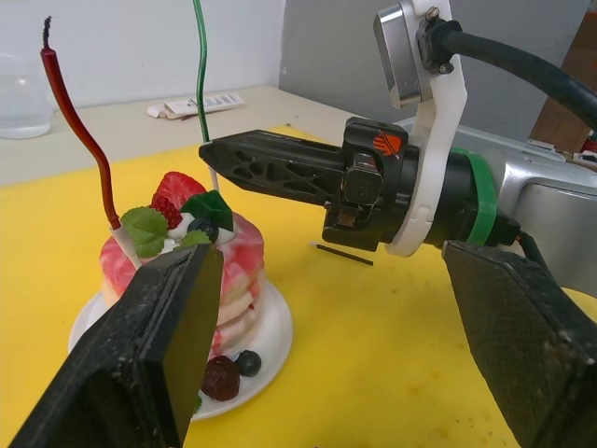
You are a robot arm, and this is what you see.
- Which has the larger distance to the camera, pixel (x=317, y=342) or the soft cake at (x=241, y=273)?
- Pixel (x=317, y=342), it's more distant.
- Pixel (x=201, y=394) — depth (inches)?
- I'd say 7.4 inches.
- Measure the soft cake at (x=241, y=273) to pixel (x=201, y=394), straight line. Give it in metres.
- roughly 0.065 metres
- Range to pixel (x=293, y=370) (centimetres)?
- 21.8 centimetres, roughly.
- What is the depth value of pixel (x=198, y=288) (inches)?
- 2.9 inches or so.
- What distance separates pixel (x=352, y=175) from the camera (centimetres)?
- Its depth is about 15.6 centimetres.
